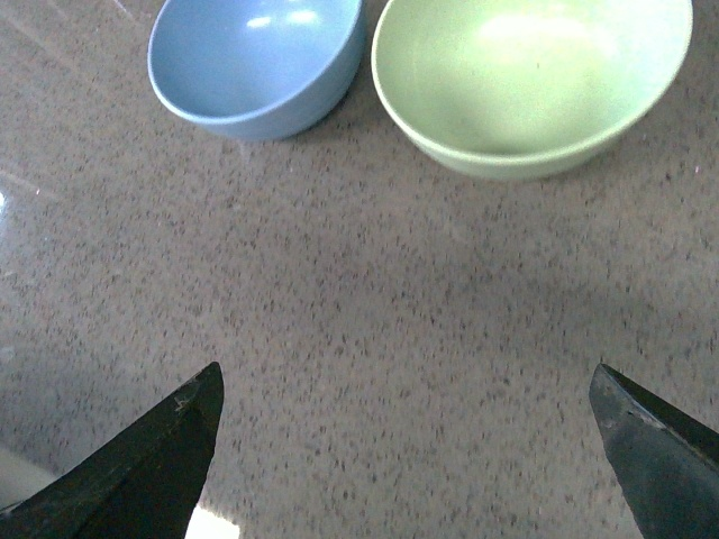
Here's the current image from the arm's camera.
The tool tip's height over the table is 128 mm.
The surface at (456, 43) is 18 mm above the table.
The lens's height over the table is 229 mm.
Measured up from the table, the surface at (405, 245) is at 0 mm.
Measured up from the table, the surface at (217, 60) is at 23 mm.
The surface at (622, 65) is 21 mm above the table.
